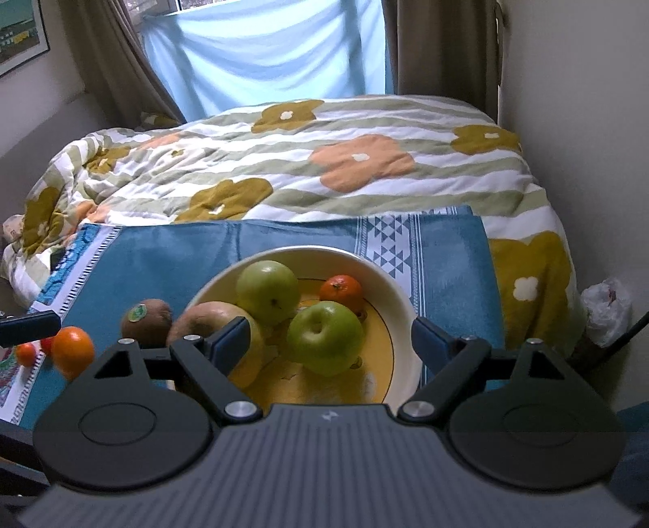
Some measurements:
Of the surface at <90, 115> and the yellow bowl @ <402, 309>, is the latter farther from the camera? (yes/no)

No

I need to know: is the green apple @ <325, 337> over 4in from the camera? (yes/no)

Yes

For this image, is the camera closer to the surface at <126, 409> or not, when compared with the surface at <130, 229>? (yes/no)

Yes

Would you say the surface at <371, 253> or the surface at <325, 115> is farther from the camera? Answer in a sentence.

Comparing how far the surface at <371, 253> and the surface at <325, 115> are from the camera, the farther is the surface at <325, 115>.

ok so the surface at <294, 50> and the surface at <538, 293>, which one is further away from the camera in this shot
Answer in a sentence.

Given the surface at <294, 50> and the surface at <538, 293>, the farther one from the lens is the surface at <294, 50>.

